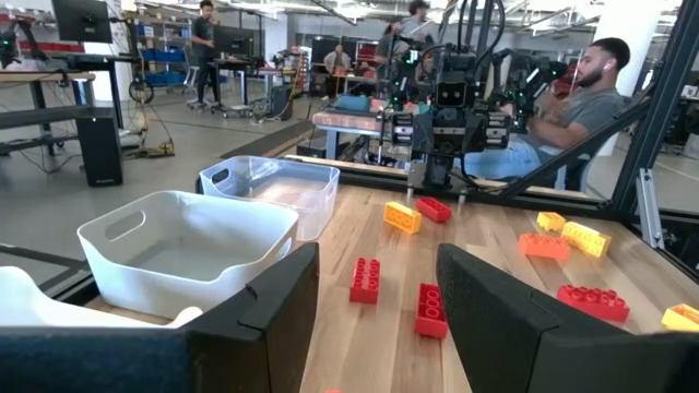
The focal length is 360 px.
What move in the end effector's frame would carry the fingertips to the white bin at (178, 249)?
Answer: Move the gripper 24cm left, 16cm down and 31cm forward.
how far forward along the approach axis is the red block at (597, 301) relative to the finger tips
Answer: Something like 24cm.
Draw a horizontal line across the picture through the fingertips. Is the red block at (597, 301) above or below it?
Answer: The red block at (597, 301) appears below the fingertips in the picture.
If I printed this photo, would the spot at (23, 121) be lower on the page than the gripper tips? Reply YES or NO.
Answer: NO.
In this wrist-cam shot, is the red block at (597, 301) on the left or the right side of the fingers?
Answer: Right, that's it.
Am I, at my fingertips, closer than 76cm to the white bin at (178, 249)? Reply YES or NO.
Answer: YES
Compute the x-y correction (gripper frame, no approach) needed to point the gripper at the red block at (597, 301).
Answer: Aligning the claw with the red block at (597, 301) in the gripper frame takes 27cm right and 19cm down.
